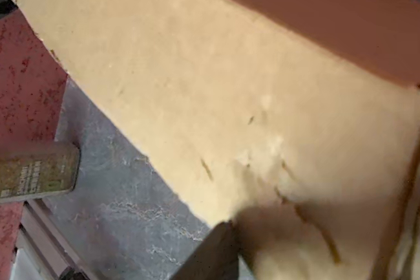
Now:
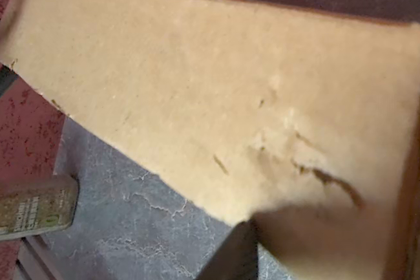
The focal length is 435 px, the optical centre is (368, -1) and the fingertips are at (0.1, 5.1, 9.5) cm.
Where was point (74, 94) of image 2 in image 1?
[73, 51]
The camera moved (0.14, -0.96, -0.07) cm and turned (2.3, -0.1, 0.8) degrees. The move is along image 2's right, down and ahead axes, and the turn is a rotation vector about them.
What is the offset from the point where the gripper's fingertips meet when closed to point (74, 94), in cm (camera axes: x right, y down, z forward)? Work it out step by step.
In image 1: (73, 51)
Lens distortion: small, but non-square pixels can throw off triangulation
Depth ≈ 17.1 cm
Right of the camera ≈ -11.6 cm
Down from the camera ≈ 3.5 cm
From the fingertips = (right, down, depth) - fingertips = (-11.6, 3.5, 17.1) - (0.1, 5.1, 9.5) = (-11.7, -1.6, 7.6) cm
Between the fingers? no
